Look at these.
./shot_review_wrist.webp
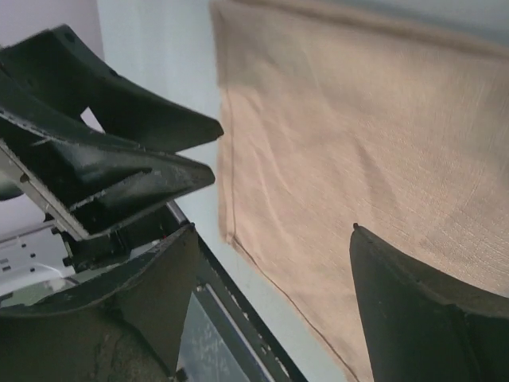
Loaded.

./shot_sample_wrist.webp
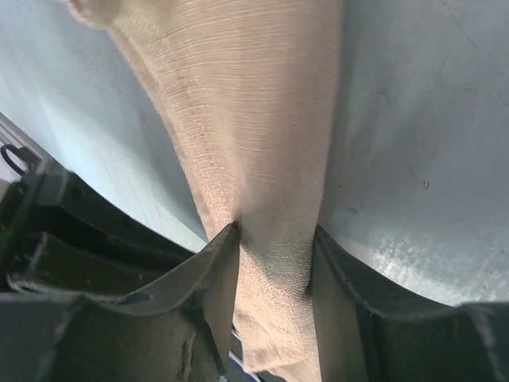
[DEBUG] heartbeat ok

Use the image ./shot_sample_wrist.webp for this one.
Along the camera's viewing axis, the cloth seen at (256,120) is 0.119 m out.
